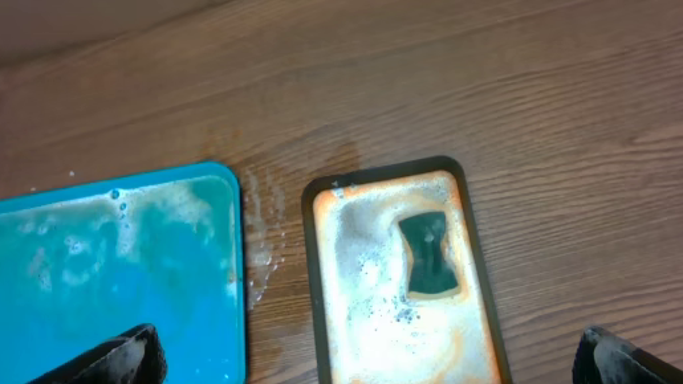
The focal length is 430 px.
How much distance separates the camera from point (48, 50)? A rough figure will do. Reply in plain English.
The estimated depth of point (48, 50) from the camera is 71 cm.

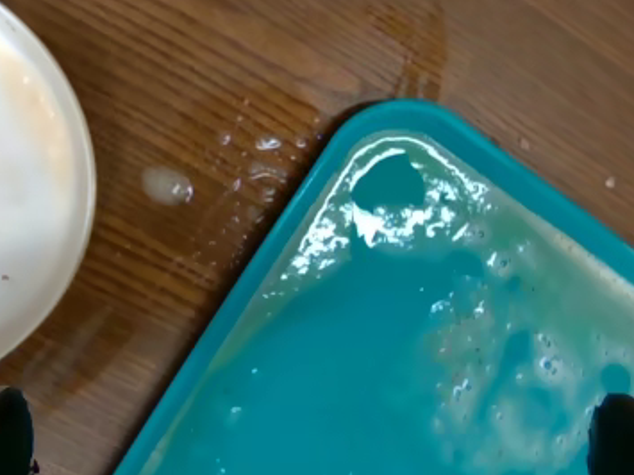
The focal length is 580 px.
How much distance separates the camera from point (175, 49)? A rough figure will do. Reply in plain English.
The estimated depth of point (175, 49) from the camera is 28 cm.

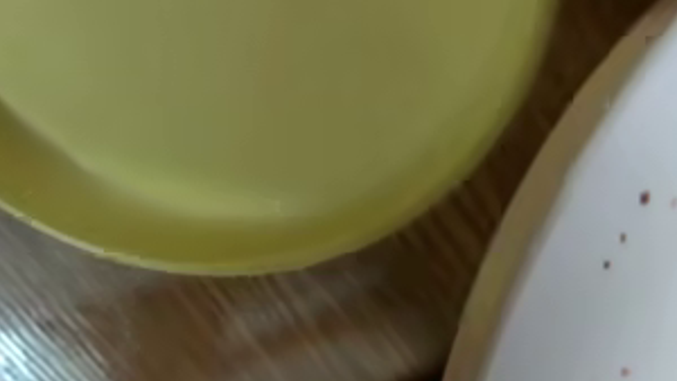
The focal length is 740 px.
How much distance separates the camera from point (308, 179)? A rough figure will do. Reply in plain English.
The estimated depth of point (308, 179) from the camera is 23 cm.

